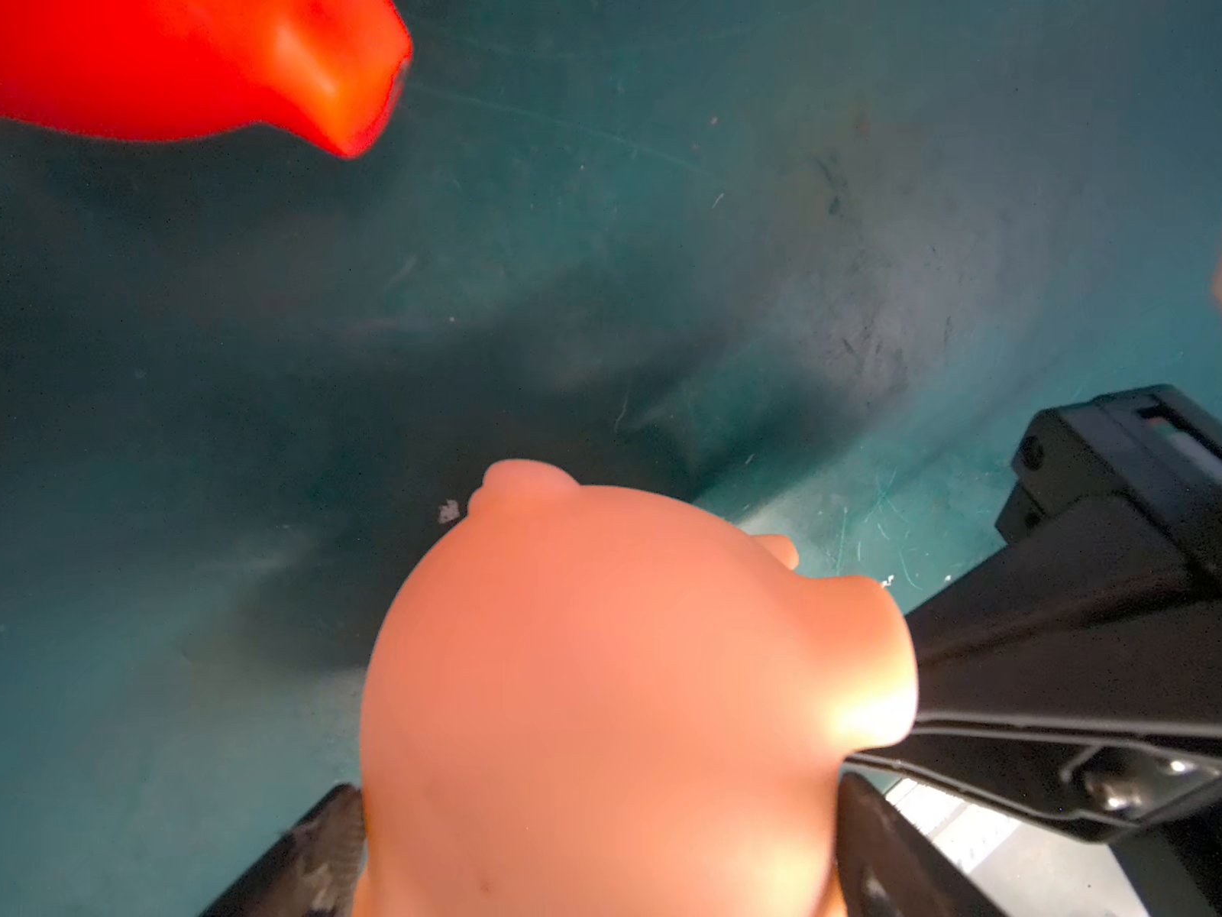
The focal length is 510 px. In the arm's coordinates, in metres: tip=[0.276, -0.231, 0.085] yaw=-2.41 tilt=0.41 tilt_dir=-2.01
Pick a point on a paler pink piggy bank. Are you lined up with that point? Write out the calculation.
Paler pink piggy bank: at (672, 813)
Where the gripper would land: (597, 764)
Offset right in the image ≈ 0.005 m
Offset up in the image ≈ 0.007 m, ignoring height (the point only appears below the landing spot because of the viewpoint)
Image right, in the arm's axes = (cos(yaw), sin(yaw)) = (cos(-2.41), sin(-2.41)) = (-0.744, -0.668)
Image up, in the arm's axes = (-sin(yaw), cos(yaw)) = (0.668, -0.744)
Move = offset right × image right + offset up × image up = 0.005 × (-0.744, -0.668) + 0.007 × (0.668, -0.744) = (0.001, -0.009) m
New position = tip + move = (0.276, -0.231) + (0.001, -0.009) = (0.277, -0.240) m
Distance to move = √(0.001² + (-0.009)²) = 0.009 m
Lined up (within 0.02 m)? 0.009 < 0.02, so yes
